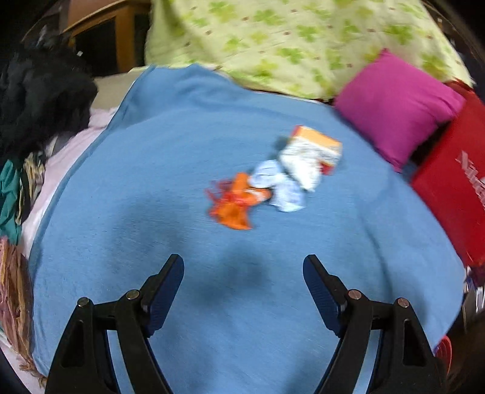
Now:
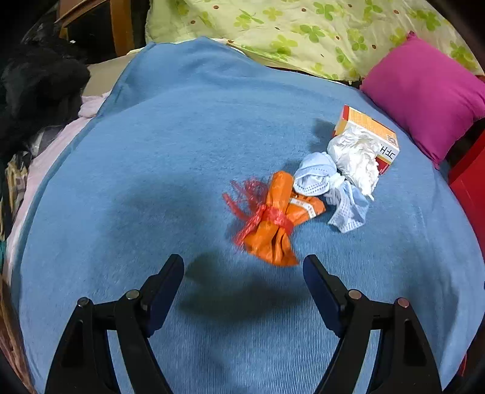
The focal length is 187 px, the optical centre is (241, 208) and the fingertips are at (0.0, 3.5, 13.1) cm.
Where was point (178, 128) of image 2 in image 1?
[172, 144]
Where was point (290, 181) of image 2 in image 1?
[246, 179]
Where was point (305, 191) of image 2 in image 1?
[256, 185]
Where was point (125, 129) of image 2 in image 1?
[133, 143]
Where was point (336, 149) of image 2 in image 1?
[283, 157]
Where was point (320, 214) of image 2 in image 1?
[269, 200]
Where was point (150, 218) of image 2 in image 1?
[147, 219]
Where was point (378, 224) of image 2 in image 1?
[318, 209]
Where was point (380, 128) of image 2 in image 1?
[324, 140]
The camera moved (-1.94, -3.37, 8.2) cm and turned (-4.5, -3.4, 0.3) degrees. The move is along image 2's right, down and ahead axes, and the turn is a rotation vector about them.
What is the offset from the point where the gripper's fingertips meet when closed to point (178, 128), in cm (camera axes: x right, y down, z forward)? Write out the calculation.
In image 1: (172, 144)
Lens distortion: too large to triangulate
Depth: about 21.3 cm
Right of the camera: about -8.0 cm
Down from the camera: about -10.2 cm
Offset = (right, down, depth) - fingertips = (-8.0, -10.2, 21.3) - (0.0, 3.5, 13.1) = (-8.0, -13.7, 8.2) cm
Would closing now pinch that exact spot? no
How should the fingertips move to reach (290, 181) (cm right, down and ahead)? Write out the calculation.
In image 1: (246, 179)
Lens distortion: small
With the camera's turn undone = (246, 179) rotated by (4.5, 3.4, -0.3) degrees = (257, 164)
Disparity in x = 257 - 290 = -33 px
Pixels from centre = 257 - 241 = 16 px
Depth = (focal length * move right - pixels from centre * move ahead) / disparity = (187 * (-1.94) - 16 * 8.2) / (-33) = (-362.78 - 131.2) / (-33) = -493.98 / (-33) = 15.0 cm
Right of the camera = (x - centre x) * depth / focal length = (290 - 241) * 15.0 / 187 = 3.9 cm
Down from the camera = (y - centre y) * depth / focal length = (181 - 208) * 15.0 / 187 = -2.2 cm
Offset = (right, down, depth) - fingertips = (3.9, -2.2, 15.0) - (0.0, 3.5, 13.1) = (3.9, -5.7, 1.9) cm
Would closing now pinch that exact spot? no
